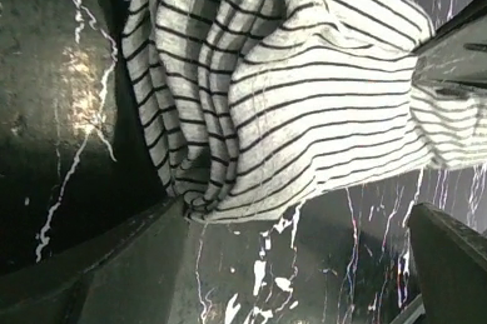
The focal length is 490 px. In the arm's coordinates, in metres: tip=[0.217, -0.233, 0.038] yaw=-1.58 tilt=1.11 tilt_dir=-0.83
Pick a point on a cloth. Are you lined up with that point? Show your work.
Cloth: at (268, 55)
Spot straight below the gripper: (275, 209)
Error right in the picture ≈ -0.005 m
Error up in the picture ≈ 0.048 m
Picture right, in the arm's axes = (cos(yaw), sin(yaw)) = (cos(-1.58), sin(-1.58)) = (-0.009, -1.000)
Picture up, in the arm's axes = (-sin(yaw), cos(yaw)) = (1.000, -0.009)
Move = error right * picture right + error up * picture up = -0.005 * (-0.009, -1.000) + 0.048 * (1.000, -0.009) = (0.048, 0.005) m
Target = tip + move = (0.217, -0.233) + (0.048, 0.005) = (0.265, -0.228) m
Distance to move = sqrt(0.048^2 + 0.005^2) = 0.048 m
Lined up (within 0.02 m)? 0.048 >= 0.02, so no
